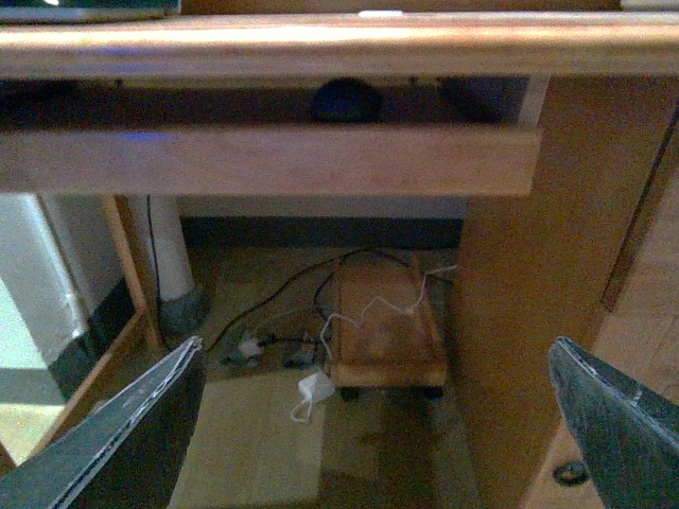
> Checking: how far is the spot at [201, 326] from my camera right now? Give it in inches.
Depth: 47.5 inches.
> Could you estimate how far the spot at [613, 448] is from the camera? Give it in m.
Somewhere near 0.081 meters.
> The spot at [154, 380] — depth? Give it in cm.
Roughly 8.1 centimeters.
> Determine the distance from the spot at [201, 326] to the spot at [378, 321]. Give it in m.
Looks like 0.506 meters.
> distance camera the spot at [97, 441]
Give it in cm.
6.6 centimeters, roughly.
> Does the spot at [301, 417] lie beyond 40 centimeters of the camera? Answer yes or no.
Yes
